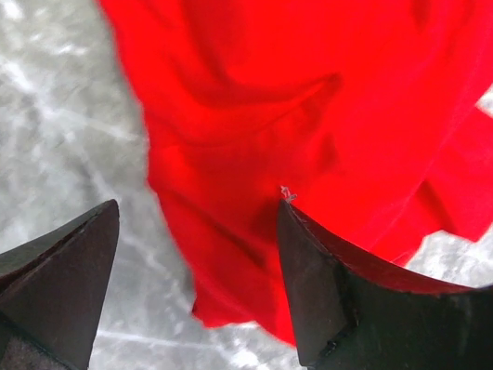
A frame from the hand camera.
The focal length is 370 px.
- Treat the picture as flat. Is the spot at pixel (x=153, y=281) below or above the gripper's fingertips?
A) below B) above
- A
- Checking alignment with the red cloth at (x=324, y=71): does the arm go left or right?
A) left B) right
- B
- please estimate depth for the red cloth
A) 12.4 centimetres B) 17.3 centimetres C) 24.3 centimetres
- A
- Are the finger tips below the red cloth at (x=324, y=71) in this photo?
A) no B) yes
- B
